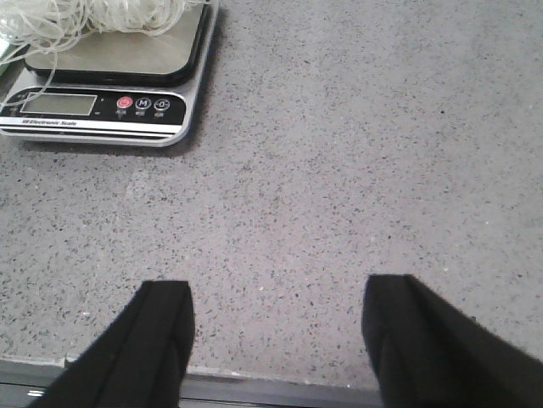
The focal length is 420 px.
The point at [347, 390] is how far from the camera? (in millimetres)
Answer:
It's 228 millimetres away.
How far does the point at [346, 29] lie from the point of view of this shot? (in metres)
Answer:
The camera is 0.414 metres from the point at [346, 29].
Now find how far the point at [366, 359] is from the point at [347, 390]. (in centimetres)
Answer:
Roughly 2.0 centimetres in a straight line.
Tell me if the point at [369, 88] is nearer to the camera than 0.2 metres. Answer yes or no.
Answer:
No.
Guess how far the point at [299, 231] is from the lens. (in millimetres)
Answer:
The camera is 283 millimetres from the point at [299, 231].
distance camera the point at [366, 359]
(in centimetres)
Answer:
23.6 centimetres from the camera.
